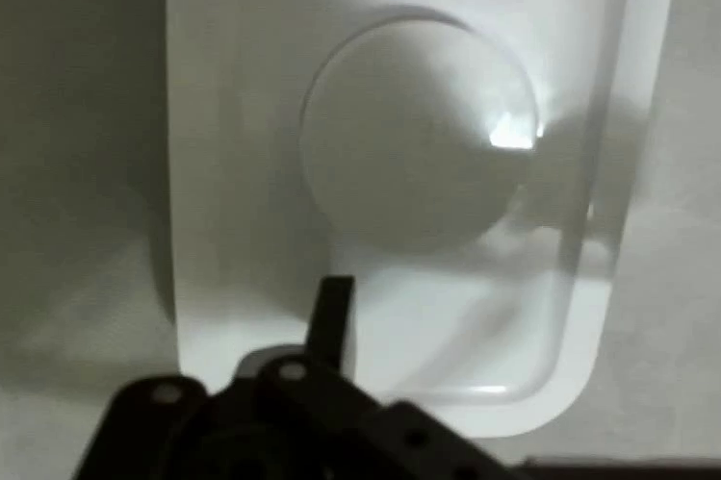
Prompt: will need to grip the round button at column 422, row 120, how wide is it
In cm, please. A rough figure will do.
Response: 6 centimetres

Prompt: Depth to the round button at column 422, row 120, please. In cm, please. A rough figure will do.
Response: 18 centimetres

